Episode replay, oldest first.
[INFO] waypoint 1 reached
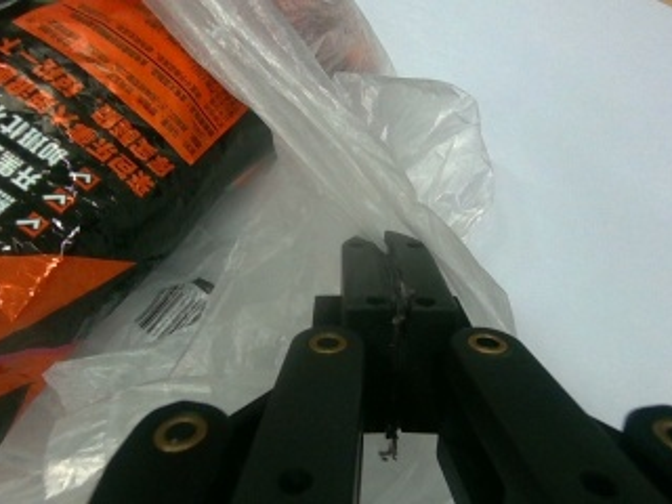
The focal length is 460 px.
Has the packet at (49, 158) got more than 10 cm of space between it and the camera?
Yes.
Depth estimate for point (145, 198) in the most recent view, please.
15.3 cm.
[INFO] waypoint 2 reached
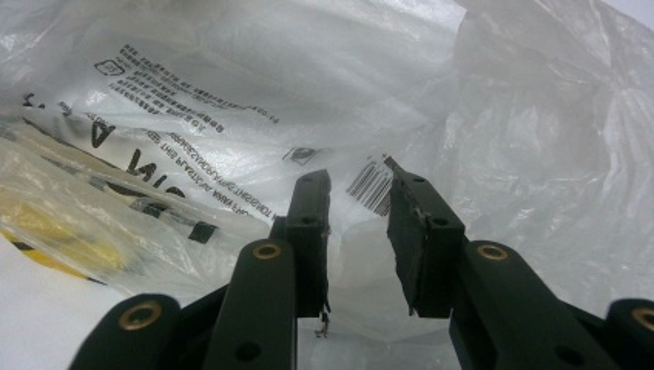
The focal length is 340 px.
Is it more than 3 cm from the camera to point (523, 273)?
Yes.
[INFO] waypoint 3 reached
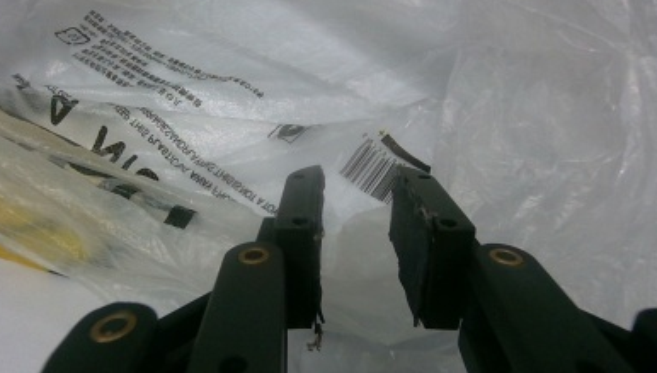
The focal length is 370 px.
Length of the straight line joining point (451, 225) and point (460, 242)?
0.4 cm.
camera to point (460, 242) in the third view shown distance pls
7.4 cm.
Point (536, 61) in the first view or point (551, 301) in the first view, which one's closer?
Point (551, 301) in the first view.
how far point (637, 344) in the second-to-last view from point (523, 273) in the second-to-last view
1.8 cm.
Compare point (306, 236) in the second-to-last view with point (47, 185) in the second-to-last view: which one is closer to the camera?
Point (306, 236) in the second-to-last view.
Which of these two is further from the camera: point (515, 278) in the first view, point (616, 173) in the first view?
Point (616, 173) in the first view.
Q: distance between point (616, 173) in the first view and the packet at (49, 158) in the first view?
24.1 cm.
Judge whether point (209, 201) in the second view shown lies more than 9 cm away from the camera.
Yes.
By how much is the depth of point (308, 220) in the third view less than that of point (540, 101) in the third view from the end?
16.2 cm.
